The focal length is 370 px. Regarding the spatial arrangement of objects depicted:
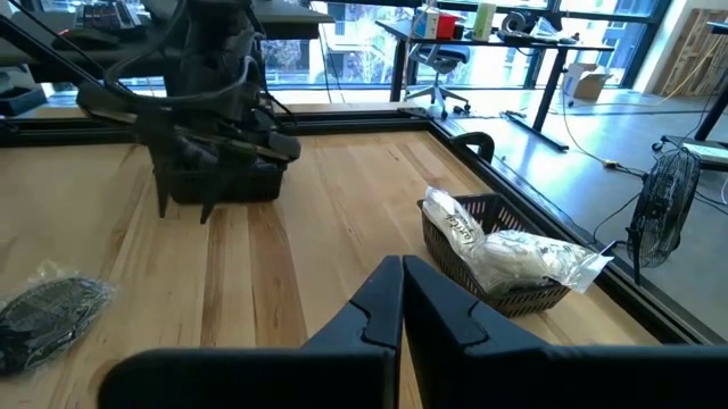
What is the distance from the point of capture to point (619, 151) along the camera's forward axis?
294.0 cm

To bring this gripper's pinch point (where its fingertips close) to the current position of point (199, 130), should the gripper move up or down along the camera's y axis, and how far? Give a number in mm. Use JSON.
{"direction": "up", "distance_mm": 81}

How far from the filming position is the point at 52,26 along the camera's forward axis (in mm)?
894

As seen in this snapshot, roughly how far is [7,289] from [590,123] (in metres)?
4.034

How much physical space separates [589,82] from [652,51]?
130.2cm

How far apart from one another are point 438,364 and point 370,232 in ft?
1.258

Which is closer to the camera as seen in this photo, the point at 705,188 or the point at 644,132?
the point at 705,188

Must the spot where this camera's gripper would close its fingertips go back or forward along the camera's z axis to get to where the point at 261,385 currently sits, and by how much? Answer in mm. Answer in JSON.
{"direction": "back", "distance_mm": 74}

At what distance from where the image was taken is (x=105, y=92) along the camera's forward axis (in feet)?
0.950

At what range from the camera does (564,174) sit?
252.7 centimetres

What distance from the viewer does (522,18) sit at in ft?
8.057

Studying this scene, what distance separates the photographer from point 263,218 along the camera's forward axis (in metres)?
0.455

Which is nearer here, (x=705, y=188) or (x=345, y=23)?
(x=705, y=188)

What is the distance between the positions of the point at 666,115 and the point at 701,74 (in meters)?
0.922

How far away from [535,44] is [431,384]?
2.746m

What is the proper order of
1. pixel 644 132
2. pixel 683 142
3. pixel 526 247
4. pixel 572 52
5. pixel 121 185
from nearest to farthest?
pixel 526 247 → pixel 121 185 → pixel 683 142 → pixel 644 132 → pixel 572 52

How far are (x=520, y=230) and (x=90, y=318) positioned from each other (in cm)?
42.9

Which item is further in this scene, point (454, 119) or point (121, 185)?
point (454, 119)

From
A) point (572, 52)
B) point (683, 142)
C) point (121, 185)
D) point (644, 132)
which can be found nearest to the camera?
point (121, 185)

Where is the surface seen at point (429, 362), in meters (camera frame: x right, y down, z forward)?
(0.012, 0.033, 0.075)

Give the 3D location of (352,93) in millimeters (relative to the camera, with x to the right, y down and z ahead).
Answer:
(-181, -1030, 3451)

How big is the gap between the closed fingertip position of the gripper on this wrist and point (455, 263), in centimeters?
26.6

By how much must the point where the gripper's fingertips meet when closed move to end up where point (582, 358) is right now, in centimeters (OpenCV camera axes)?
(1.0, -0.4, -7.4)

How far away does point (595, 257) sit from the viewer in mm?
328

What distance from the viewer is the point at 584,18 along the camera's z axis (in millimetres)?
3771

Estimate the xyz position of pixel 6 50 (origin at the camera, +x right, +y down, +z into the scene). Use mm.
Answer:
(-737, -309, 741)

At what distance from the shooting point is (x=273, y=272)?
38.1 cm
